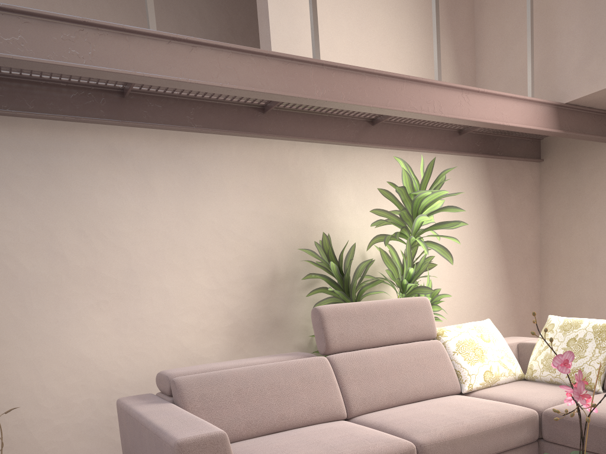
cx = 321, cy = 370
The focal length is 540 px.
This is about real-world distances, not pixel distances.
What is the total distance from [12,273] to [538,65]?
12.8 ft

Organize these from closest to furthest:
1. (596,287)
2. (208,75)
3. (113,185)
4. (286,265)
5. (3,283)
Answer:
(208,75)
(3,283)
(113,185)
(286,265)
(596,287)

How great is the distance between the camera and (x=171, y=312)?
3.30 meters

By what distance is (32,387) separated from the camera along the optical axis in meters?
2.94

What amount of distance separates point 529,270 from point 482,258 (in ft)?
2.09

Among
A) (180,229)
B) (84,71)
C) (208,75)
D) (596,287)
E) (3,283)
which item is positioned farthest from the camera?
(596,287)

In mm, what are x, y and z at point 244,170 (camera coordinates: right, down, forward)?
(-492, -1286, 3451)

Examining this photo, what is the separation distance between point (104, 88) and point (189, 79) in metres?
0.78

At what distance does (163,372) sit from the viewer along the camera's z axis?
2546 mm

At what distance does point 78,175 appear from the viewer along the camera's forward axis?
296 centimetres

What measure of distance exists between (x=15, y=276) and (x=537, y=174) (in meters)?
4.32

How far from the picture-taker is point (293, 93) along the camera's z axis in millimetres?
2811

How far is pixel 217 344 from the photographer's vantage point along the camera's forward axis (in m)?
3.46

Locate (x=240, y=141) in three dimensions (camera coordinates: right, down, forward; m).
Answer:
(-0.51, -1.46, 3.42)

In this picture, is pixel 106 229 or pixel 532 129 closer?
pixel 106 229

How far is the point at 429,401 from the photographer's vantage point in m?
2.88

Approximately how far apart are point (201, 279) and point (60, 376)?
3.29 feet

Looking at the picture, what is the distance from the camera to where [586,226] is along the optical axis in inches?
180

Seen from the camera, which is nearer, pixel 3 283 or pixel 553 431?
pixel 553 431

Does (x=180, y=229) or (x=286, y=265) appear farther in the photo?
(x=286, y=265)

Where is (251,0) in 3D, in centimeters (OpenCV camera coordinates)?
(-68, -360, 522)

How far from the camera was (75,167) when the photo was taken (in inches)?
116

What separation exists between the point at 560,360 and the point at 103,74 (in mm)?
2237
